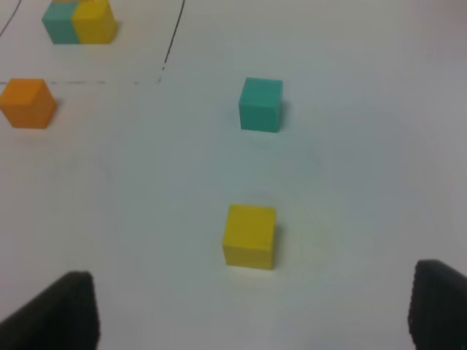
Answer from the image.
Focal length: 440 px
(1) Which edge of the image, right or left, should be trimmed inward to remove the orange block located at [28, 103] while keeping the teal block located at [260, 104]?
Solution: Left
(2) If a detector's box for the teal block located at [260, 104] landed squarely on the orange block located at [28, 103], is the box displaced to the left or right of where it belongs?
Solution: Left
